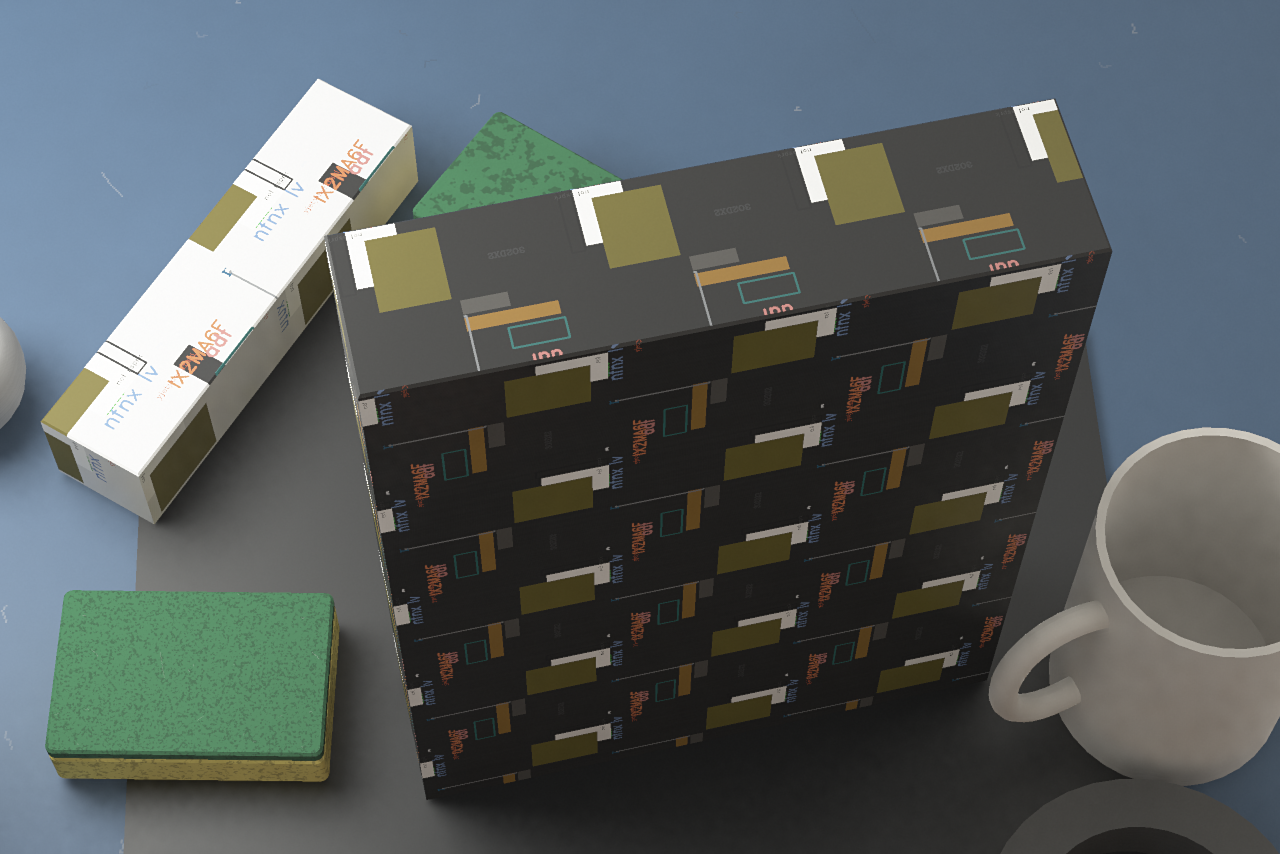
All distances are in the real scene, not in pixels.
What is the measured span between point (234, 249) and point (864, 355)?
35.3 centimetres

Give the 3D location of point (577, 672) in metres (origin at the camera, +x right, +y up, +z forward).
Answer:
(-0.021, -0.081, 0.896)

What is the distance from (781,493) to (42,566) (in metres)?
0.330

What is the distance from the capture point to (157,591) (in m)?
0.973

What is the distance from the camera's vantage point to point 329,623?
0.967m

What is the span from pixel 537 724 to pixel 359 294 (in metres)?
0.246

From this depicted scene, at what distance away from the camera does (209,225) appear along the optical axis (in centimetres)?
103.3

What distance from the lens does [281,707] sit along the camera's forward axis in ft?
3.120

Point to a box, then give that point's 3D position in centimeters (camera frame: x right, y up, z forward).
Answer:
[715, 436], at (2.2, -0.3, 77.4)

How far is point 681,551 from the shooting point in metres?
0.834

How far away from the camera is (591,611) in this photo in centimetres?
85.7

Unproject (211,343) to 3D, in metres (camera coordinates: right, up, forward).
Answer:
(-0.159, 0.031, 1.008)

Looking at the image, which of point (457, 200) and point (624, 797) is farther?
point (457, 200)

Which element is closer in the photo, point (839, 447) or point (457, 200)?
point (839, 447)

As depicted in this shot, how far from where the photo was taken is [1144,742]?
3.085 ft

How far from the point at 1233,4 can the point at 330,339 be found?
406mm

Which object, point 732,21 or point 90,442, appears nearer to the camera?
point 90,442

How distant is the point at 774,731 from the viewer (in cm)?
97.6
